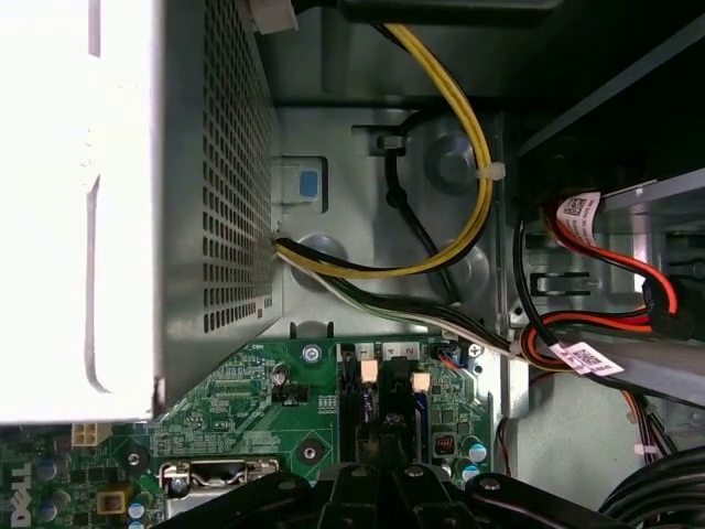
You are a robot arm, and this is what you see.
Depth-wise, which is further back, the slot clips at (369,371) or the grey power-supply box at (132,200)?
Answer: the slot clips
